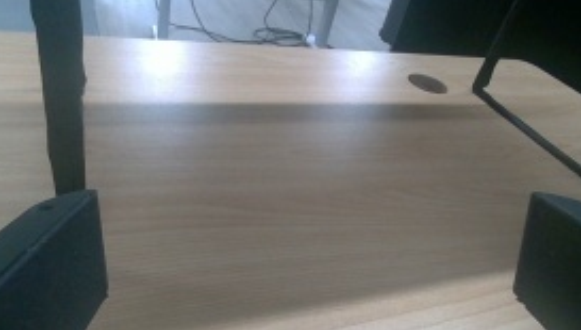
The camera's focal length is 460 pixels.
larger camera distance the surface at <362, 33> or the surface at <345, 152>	The surface at <362, 33>.
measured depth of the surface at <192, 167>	13.1 inches.
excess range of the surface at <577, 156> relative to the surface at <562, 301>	16.1 inches.
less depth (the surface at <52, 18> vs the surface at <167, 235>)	The surface at <52, 18>.
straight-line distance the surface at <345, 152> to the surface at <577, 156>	10.5 inches.
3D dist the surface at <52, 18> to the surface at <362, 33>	101.9 inches.
